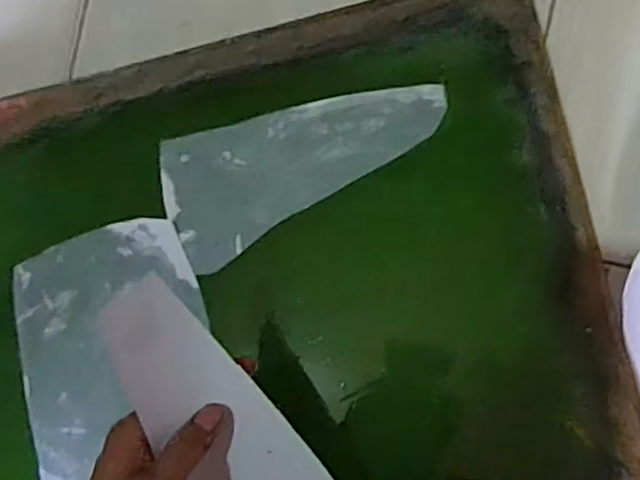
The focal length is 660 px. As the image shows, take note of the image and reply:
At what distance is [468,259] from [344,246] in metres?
0.099

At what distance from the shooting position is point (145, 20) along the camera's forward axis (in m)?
0.601

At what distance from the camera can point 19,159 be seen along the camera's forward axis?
1.842 feet

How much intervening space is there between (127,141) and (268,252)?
0.154 metres

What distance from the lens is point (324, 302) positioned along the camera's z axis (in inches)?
20.84

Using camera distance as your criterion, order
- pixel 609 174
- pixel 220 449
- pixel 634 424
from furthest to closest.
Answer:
pixel 609 174, pixel 634 424, pixel 220 449

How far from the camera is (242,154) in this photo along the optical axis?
54.5 cm

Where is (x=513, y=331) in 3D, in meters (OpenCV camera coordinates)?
(0.152, 0.072, 0.503)

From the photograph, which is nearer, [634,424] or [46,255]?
[634,424]

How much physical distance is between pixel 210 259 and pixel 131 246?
0.212 feet

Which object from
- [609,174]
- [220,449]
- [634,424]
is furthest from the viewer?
[609,174]

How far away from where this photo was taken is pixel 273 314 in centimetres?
52.8

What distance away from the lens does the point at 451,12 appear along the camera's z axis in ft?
1.756

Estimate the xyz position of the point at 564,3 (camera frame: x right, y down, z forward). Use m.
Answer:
(0.209, -0.199, 0.570)

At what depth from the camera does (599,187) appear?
0.538 metres

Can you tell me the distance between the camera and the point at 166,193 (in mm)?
549

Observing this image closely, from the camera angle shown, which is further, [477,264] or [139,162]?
[139,162]

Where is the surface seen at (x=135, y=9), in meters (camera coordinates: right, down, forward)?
(-0.157, -0.195, 0.603)

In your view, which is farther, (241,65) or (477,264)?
(241,65)

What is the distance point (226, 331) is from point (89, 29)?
0.985 ft

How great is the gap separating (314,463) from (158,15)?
15.89 inches

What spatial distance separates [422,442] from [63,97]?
1.314 feet

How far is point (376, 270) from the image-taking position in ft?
1.736
